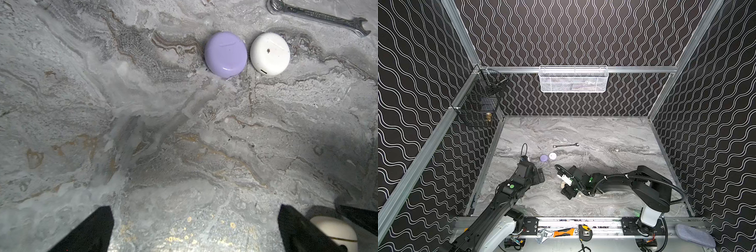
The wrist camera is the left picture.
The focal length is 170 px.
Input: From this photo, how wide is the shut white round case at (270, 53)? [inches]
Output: 1.9
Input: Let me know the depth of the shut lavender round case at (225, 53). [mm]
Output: 192
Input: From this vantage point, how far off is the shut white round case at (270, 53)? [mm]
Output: 204
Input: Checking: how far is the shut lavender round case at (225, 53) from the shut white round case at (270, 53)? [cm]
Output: 5.5
